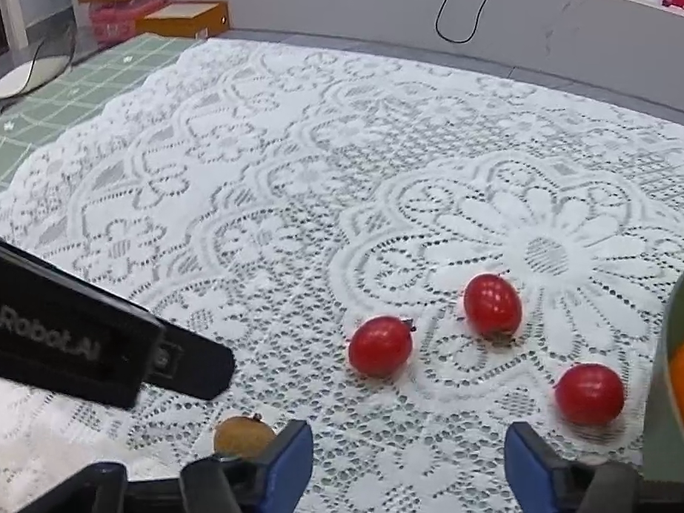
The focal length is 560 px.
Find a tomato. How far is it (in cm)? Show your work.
Pixel: (589, 396)
Endpoints: (589, 363), (589, 425)
Apparent size = 425 - 363 = 62 px
Real size ≈ 2.8 cm
Distance = focal length * real size / apparent size = 560 * 2.8 / 62 = 25.3 cm
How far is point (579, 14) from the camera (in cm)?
143.6
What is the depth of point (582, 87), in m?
1.551
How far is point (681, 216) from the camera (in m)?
0.382
